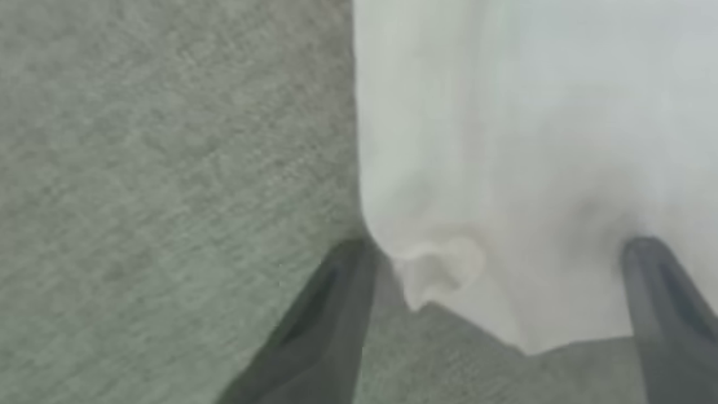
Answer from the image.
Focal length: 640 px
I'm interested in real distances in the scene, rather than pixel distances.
Q: Please determine how far apart the point at <172, 338> and the point at <368, 136> are. Round it.
A: 5 cm.
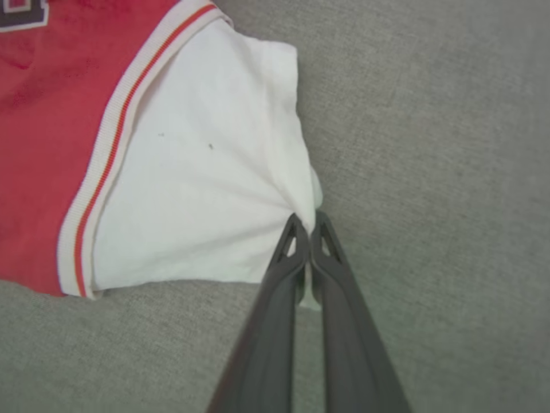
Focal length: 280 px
Q: Please determine how far apart the point at <394, 150> and the point at <178, 295> are. Round it.
A: 13 cm.
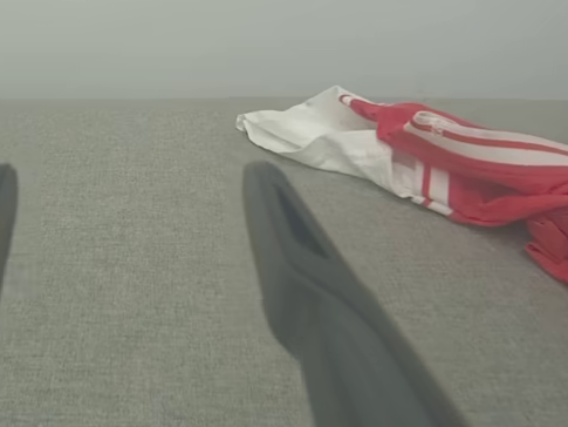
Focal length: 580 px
Q: Please determine how far apart the point at <82, 418> and the point at <295, 41> are. Round it.
A: 50 cm.
